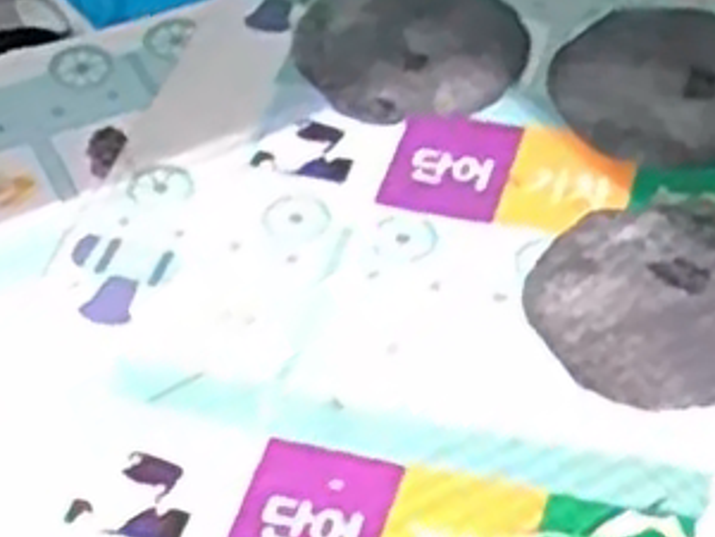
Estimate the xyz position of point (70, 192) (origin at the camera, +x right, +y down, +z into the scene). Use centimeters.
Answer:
(-17.0, -4.5, 89.4)

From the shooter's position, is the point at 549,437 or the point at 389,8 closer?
the point at 549,437

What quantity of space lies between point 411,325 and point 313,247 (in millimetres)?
82

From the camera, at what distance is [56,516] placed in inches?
29.29

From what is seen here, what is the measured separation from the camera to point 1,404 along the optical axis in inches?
31.11

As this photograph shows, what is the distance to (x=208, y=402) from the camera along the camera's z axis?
2.577 feet

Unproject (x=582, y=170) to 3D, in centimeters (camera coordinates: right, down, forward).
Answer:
(13.3, -5.8, 88.7)

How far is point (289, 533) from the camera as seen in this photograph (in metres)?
0.731

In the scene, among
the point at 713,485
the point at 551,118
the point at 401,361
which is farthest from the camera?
the point at 551,118

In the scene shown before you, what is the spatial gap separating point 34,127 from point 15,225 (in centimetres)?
8.4

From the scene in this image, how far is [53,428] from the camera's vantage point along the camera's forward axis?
77.9 cm

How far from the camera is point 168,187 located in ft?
2.941

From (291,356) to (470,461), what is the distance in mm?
118

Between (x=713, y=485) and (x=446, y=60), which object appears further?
(x=446, y=60)

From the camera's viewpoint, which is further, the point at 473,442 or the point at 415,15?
the point at 415,15

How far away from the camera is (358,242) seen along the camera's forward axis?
0.864 metres

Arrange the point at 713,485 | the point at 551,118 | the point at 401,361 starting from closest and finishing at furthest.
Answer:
the point at 713,485
the point at 401,361
the point at 551,118

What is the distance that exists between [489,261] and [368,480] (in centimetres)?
16.3

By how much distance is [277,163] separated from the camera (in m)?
0.911

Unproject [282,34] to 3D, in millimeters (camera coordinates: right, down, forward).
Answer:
(-50, -155, 996)

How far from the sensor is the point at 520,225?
86.2 centimetres

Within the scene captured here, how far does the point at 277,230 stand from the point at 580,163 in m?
0.184

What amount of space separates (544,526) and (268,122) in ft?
1.108
